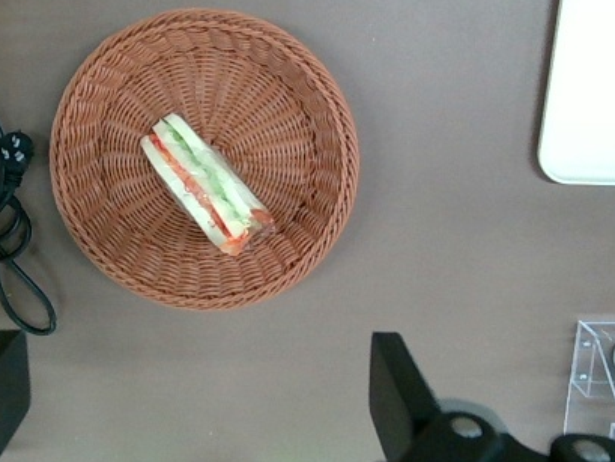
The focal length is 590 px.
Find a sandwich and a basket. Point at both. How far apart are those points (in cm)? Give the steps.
Sandwich: pixel (208, 182), depth ≈ 51.9 cm
Basket: pixel (101, 83), depth ≈ 55.4 cm
Offset in the image plane ≈ 13.9 cm
Depth offset = 55.4 - 51.9 = 3.5 cm
Total distance = √(offset in the image plane² + depth offset²) = √(13.9² + 3.5²) = 14.3 cm
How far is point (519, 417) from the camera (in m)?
0.669
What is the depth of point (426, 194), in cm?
61.5
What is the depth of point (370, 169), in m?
0.609
